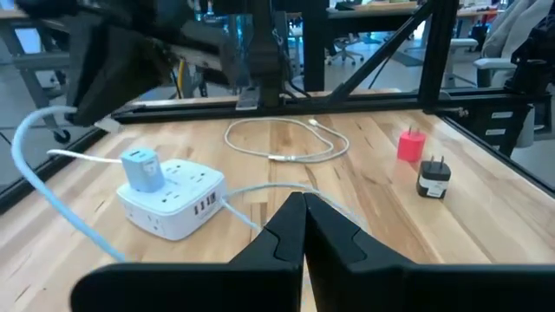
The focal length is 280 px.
open gripper how much for the red charger at <409, 144>? 0.039 m
I want to know how far the blue charger at <140, 169> is from the camera. 0.307 m
Which lies at a shorter distance from the camera: the white power hub or the red charger at <409, 144>? the white power hub
